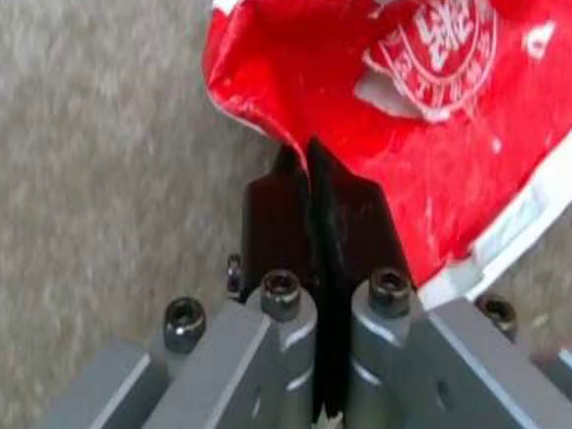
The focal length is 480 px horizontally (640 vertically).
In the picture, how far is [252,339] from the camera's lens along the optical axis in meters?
0.079

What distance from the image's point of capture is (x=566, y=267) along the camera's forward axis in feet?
0.419

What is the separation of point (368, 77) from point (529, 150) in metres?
0.047

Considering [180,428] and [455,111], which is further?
[455,111]

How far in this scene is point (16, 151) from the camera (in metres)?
0.135

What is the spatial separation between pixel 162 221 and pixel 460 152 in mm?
82

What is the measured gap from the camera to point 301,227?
10.7 centimetres

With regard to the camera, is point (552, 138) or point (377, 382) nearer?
point (377, 382)

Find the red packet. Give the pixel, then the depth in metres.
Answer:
[457, 100], 0.131 metres

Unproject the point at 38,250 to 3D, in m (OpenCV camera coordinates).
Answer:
(-0.067, 0.007, 0.127)

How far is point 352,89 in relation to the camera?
0.130m

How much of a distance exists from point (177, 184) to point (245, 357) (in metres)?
0.066

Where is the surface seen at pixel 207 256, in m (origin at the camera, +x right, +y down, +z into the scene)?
(-0.021, 0.008, 0.128)

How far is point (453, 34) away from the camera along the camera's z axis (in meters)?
0.127

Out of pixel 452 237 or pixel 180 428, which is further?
pixel 452 237

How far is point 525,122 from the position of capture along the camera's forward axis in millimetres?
134

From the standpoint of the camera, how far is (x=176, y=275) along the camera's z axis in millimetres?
126

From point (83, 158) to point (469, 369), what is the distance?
0.109 m
